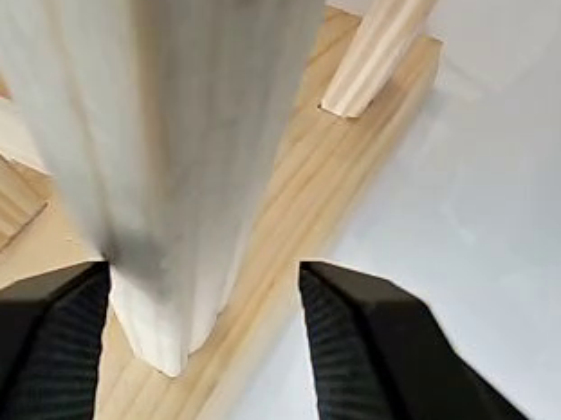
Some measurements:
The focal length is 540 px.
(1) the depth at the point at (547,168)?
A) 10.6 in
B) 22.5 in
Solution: A
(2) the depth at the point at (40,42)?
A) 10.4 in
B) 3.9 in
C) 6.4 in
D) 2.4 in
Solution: D
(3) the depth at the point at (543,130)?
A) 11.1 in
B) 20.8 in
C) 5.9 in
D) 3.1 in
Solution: A
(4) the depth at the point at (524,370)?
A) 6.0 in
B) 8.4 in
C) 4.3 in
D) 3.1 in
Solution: B
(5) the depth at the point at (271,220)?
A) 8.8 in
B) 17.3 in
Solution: A
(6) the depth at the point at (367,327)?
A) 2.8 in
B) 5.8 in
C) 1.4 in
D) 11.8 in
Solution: A
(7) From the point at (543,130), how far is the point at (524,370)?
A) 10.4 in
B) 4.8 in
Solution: B
